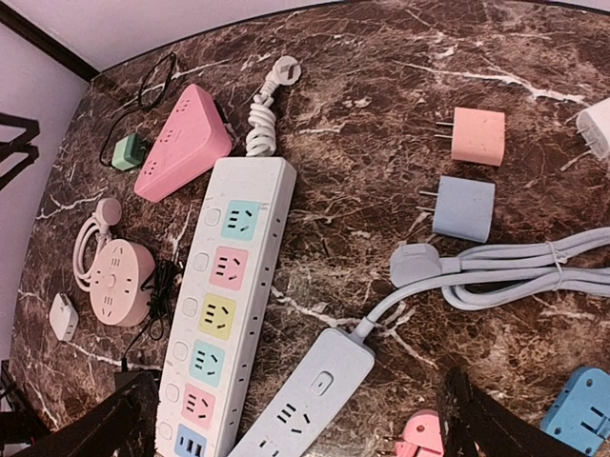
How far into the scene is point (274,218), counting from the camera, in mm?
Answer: Approximately 270mm.
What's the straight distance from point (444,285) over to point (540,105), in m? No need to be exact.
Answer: Just about 0.19m.
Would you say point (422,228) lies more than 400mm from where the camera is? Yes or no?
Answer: No.
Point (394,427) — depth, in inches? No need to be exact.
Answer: I'd estimate 8in.
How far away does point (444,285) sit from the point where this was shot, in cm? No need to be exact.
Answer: 20cm.
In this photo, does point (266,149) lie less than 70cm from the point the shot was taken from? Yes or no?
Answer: Yes.
